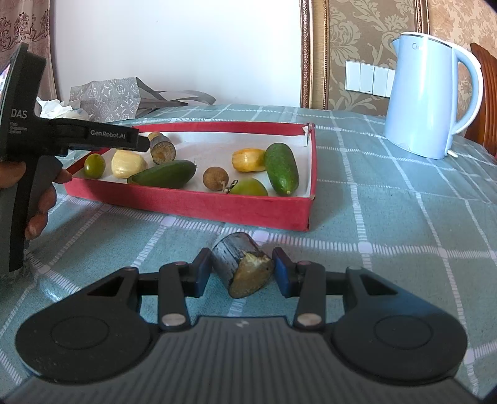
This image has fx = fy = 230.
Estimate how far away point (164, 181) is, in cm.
23.0
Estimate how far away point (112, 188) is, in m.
0.216
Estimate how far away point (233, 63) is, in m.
0.699
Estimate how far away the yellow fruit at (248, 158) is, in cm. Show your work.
Physical size ≈ 2.7 cm
Edge pixels: (248, 148), (248, 171)
Apparent size = 171 - 148 = 23 px
Depth = focal length * physical size / apparent size = 230 * 2.7 / 23 = 27.0 cm
